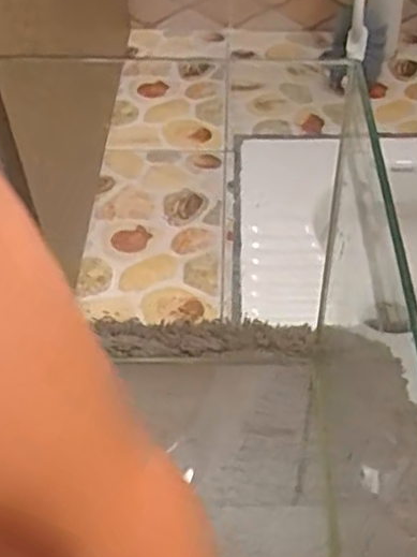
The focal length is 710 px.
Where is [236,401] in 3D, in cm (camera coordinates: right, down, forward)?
(2.5, 10.9, 62.4)

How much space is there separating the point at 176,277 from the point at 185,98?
34.6 centimetres

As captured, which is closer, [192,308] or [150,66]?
[192,308]

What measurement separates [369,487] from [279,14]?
2.628ft

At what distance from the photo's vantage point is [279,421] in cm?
60.8

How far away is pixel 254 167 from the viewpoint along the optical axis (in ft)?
2.915

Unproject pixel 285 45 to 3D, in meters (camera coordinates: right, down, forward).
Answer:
(0.116, -0.343, 1.085)

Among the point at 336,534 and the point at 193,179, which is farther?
the point at 193,179

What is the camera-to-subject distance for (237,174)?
0.862m

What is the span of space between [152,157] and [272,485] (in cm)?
47.0

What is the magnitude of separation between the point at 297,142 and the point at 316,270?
0.754 feet

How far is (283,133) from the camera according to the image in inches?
37.07

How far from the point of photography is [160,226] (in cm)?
80.6

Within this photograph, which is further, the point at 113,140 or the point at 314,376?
the point at 113,140

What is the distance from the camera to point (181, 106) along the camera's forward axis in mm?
977

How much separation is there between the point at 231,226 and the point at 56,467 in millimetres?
617

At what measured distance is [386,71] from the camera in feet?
3.355

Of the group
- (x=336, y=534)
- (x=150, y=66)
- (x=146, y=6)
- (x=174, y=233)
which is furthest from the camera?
(x=146, y=6)

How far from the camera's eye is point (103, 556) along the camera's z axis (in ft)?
0.699

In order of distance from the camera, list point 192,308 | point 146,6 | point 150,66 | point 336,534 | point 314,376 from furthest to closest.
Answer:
point 146,6
point 150,66
point 192,308
point 314,376
point 336,534

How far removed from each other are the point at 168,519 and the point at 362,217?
0.676 m

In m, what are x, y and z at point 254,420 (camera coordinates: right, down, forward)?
(0.040, 0.124, 0.613)

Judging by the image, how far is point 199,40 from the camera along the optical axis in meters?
1.141
